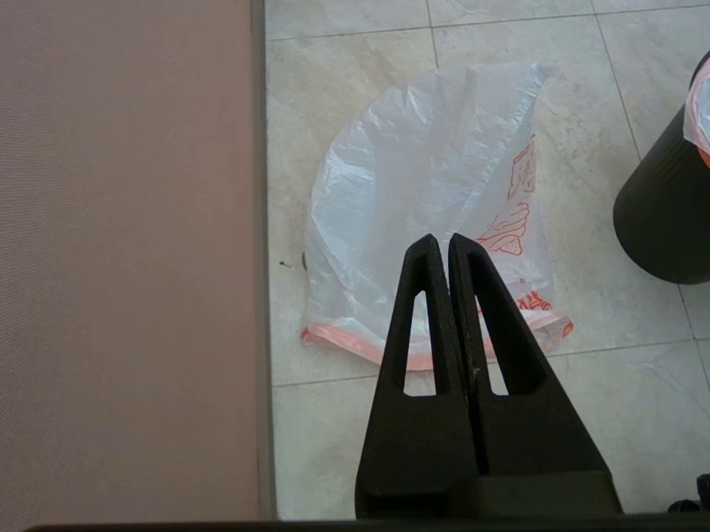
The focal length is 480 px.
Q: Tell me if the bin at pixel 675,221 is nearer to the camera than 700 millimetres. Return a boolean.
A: True
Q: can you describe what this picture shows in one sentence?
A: a black gripper with its two fingers close together is held above a translucent white plastic bag with red print on a light tiled floor, with a dark cylindrical container on the right and a flat pinkish-brown surface on the left.
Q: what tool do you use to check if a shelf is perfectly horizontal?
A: a spirit level
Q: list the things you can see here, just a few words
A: plastic bag, black gripper, dark cylindrical container, pinkish-brown panel, floor tiles
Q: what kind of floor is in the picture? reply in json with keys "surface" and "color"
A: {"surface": "tiled floor", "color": "light beige"}
